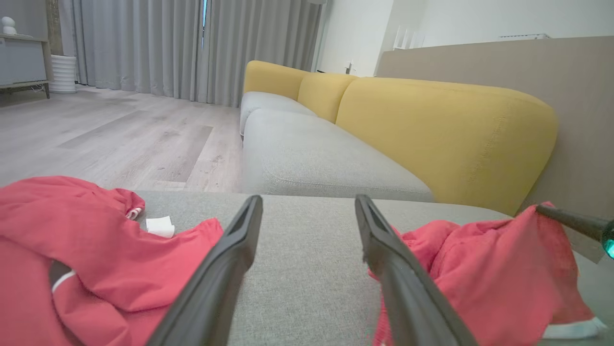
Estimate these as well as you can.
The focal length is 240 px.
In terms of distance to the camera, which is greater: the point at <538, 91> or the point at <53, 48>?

The point at <53, 48>.

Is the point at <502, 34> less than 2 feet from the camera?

No.

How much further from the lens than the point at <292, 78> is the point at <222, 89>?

2.1 feet.

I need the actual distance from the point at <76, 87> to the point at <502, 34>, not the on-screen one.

12.8 feet.

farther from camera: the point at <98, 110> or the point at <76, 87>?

The point at <76, 87>.

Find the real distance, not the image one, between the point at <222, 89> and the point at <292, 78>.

4.0 feet.

